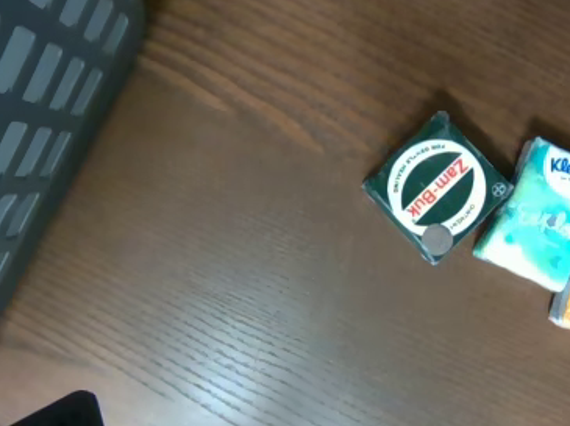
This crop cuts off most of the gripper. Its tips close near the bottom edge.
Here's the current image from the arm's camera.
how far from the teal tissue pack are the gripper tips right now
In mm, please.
~217 millimeters

